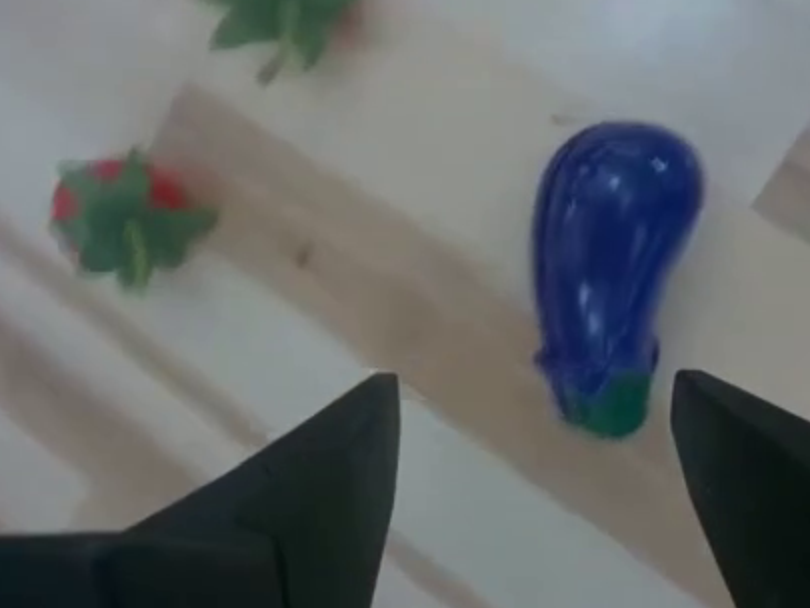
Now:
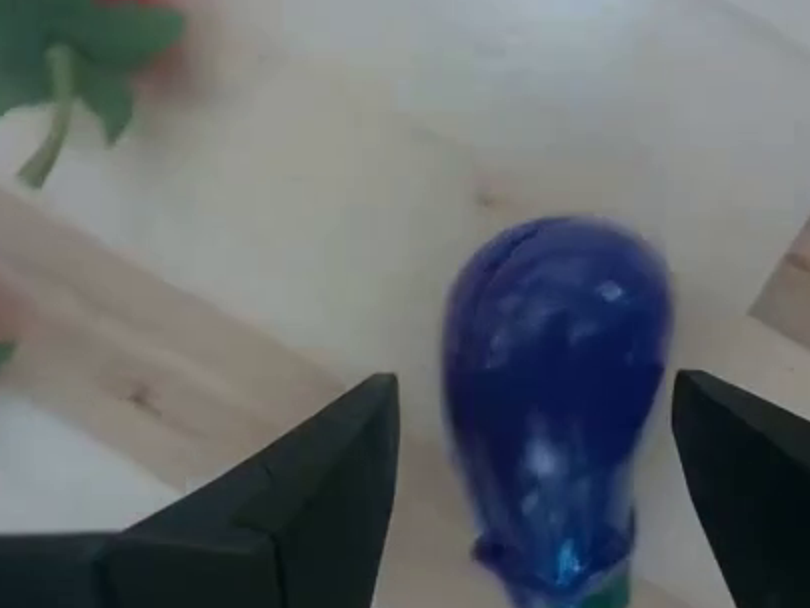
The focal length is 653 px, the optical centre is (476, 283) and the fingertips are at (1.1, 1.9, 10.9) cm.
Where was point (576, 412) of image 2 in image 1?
[621, 257]
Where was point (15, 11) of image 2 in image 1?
out of view
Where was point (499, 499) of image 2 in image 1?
[558, 318]
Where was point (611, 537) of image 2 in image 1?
[635, 350]
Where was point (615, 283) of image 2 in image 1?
[660, 161]
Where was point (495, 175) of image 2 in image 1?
[574, 101]
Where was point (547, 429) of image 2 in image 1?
[599, 269]
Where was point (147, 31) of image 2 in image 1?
out of view
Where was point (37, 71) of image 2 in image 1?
[269, 15]
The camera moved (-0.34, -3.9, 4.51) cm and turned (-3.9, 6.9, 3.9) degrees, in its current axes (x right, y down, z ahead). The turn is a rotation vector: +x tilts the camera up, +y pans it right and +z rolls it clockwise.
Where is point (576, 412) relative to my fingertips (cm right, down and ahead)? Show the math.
Match in image 1: (621, 257)
Lens distortion: small
Corrected for the turn = (621, 257) rotated by (3.9, -6.9, -3.9) degrees = (537, 206)
Parallax in y = 206 − 412 = -206 px
Pixels from centre = 206 − 283 = -77 px
Depth = (focal length × move down − pixels from centre × move ahead) / parallax = (653 × (-3.9) − (-77) × 4.51) / (-206) = (-2546.7 − (-347.27)) / (-206) = -2199.43 / (-206) = 10.7 cm
Right of the camera = (x − centre x) × depth / focal length = (576 − 476) × 10.7 / 653 = 1.6 cm
Down from the camera = (y − centre y) × depth / focal length = (412 − 283) × 10.7 / 653 = 2.1 cm
Offset = (right, down, depth) − fingertips = (1.6, 2.1, 10.7) − (1.1, 1.9, 10.9) = (0.5, 0.2, -0.2) cm
Would closing now pinch that exact spot? yes
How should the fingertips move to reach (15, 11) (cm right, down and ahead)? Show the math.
Match in image 1: out of view, so can't triangulate
Depth by eye ≈ 9.5 cm
Right of the camera = (x − centre x) × depth / focal length = (15 − 476) × 9.5 / 653 = -6.7 cm
Down from the camera = (y − centre y) × depth / focal length = (11 − 283) × 9.5 / 653 = -4.0 cm
Offset = (right, down, depth) − fingertips = (-6.7, -4.0, 9.5) − (1.1, 1.9, 10.9) = (-7.8, -5.9, -1.4) cm
Would closing now pinch that exact spot? no
